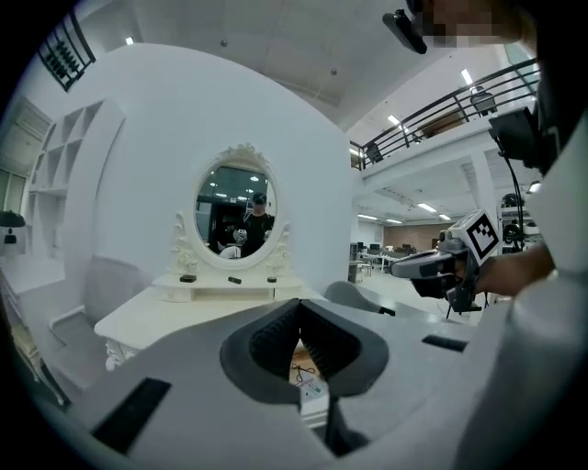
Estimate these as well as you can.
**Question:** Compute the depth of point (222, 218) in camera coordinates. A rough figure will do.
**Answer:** Point (222, 218) lies at roughly 28in from the camera.

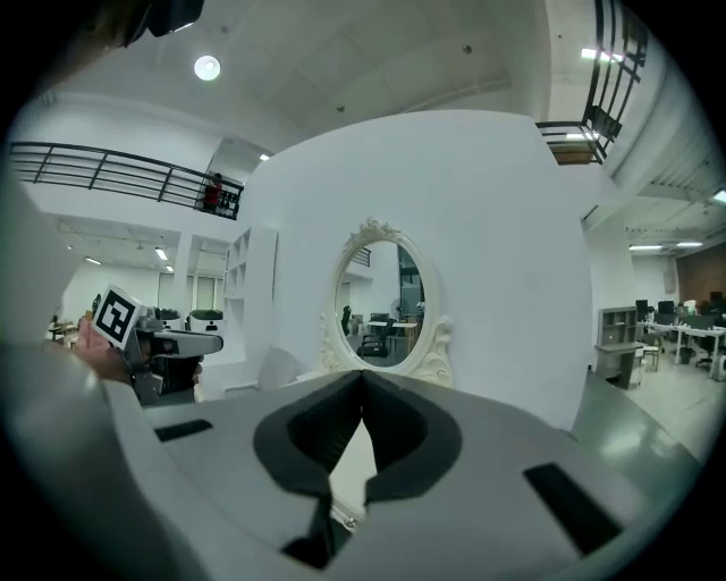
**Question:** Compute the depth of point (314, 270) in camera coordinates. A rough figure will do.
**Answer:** Point (314, 270) lies at roughly 40in from the camera.

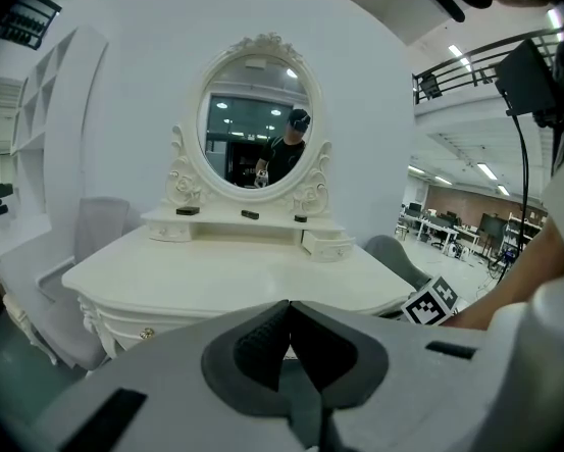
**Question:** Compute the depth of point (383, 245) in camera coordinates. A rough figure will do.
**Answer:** Point (383, 245) lies at roughly 29in from the camera.

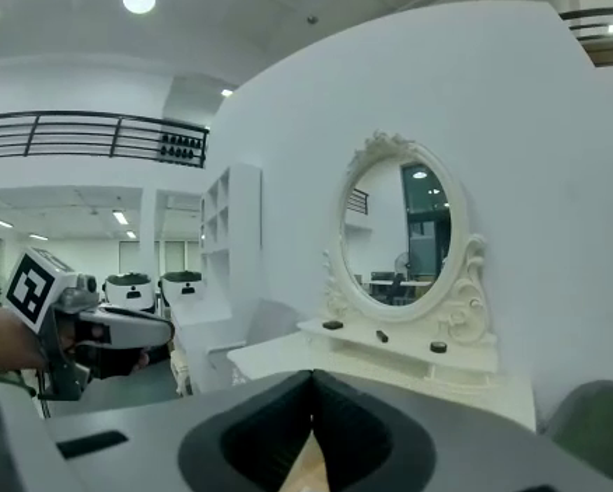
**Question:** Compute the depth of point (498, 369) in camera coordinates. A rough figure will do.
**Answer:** Point (498, 369) lies at roughly 16in from the camera.

